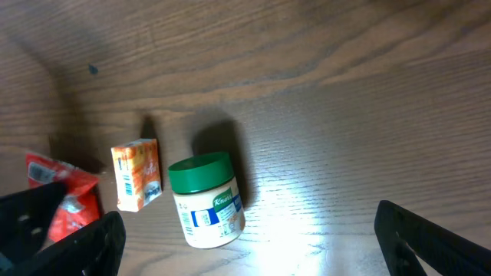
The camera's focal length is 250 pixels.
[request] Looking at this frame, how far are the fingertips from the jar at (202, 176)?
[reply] about 14.1 cm
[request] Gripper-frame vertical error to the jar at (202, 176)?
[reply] down: 5.8 cm
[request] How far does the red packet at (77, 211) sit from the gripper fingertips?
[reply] about 34.0 cm
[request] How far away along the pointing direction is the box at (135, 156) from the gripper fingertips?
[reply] about 16.9 cm
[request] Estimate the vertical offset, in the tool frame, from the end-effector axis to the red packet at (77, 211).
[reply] down: 16.3 cm
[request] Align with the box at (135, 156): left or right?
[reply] left
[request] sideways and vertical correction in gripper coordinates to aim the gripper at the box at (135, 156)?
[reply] left: 12.0 cm, down: 6.2 cm
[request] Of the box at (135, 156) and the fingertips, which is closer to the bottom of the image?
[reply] the fingertips
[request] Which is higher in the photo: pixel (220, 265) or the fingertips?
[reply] the fingertips
